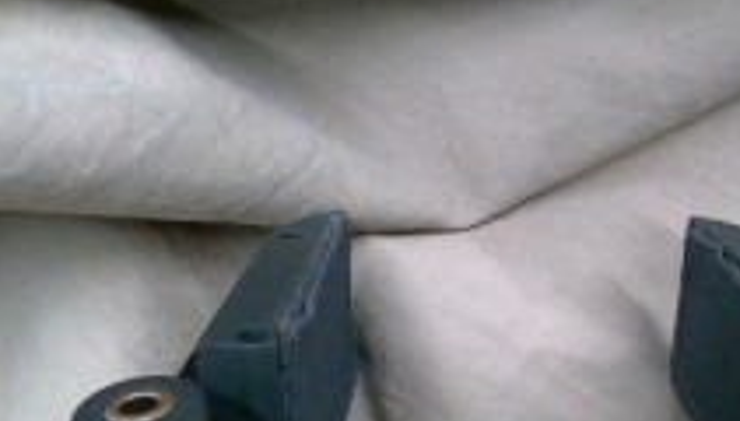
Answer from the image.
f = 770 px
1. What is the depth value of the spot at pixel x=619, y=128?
11.3cm
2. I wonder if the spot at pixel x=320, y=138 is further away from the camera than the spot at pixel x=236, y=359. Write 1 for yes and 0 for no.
1
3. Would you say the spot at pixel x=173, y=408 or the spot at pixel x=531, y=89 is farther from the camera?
the spot at pixel x=531, y=89
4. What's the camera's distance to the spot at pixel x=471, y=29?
12.0cm
